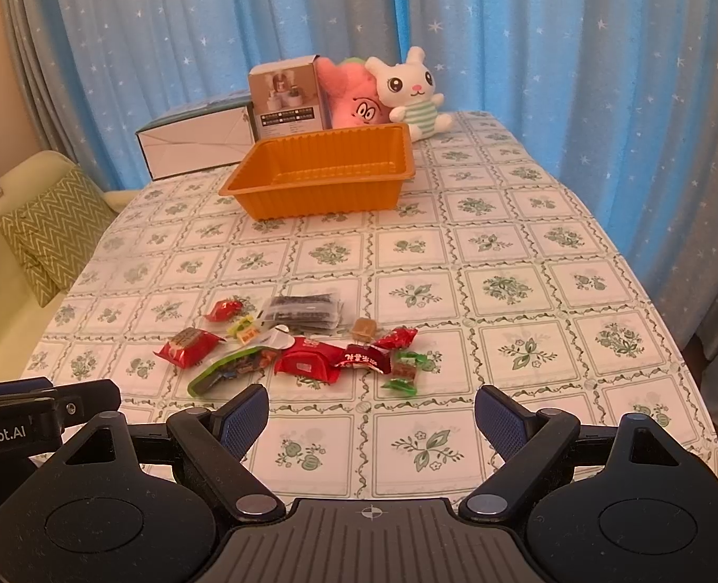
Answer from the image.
(1) Depth of the spot at pixel (390, 419) from the viewer?
Solution: 31.7 cm.
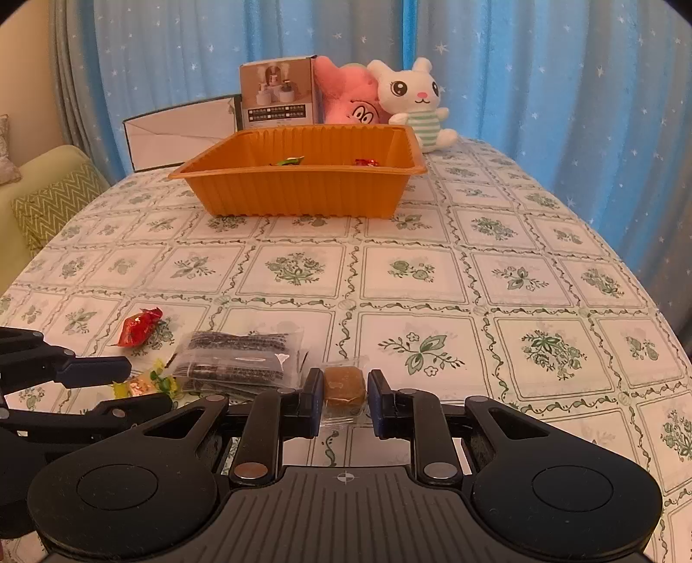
(2) Depth of the spot at pixel (468, 237) from the viewer?
Solution: 31.6 cm.
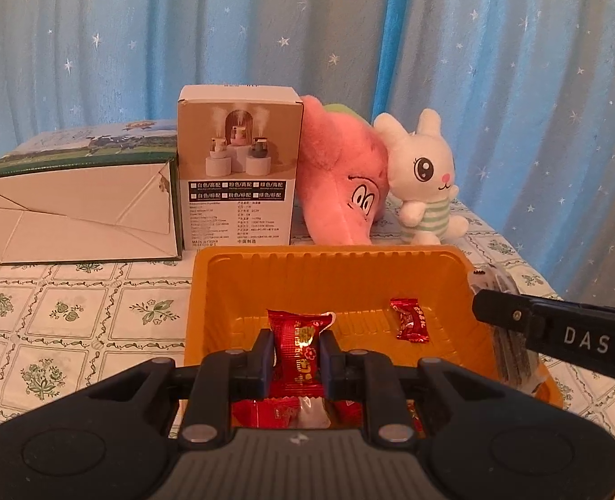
(3) Depth of the spot at pixel (272, 113) from the viewer?
Solution: 33.4 cm.
